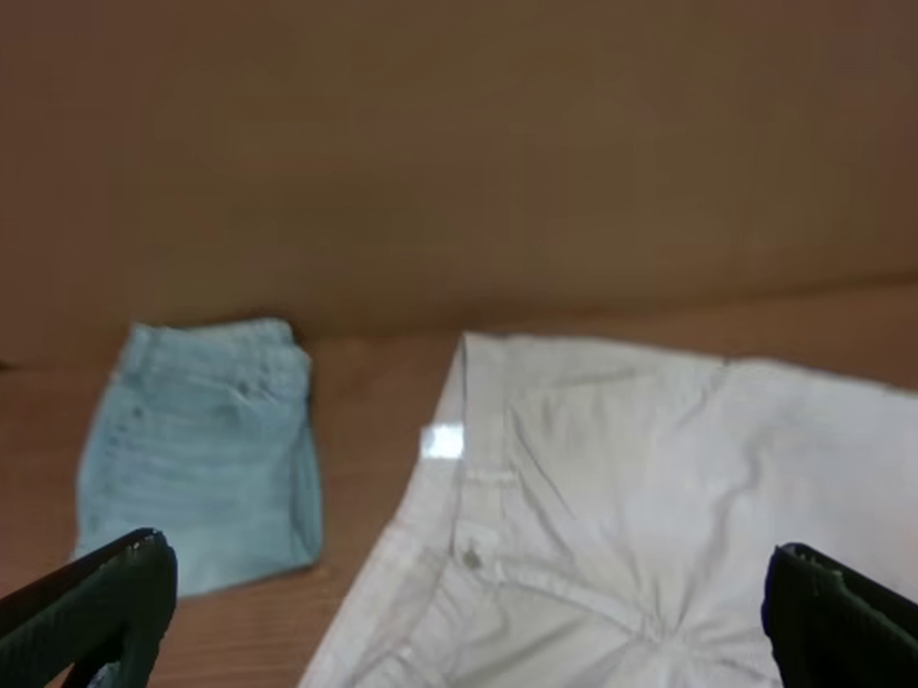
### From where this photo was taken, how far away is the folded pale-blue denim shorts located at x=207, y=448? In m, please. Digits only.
0.610

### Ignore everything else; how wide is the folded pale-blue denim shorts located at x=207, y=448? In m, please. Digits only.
0.224

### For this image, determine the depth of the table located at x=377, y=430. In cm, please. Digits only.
64.1

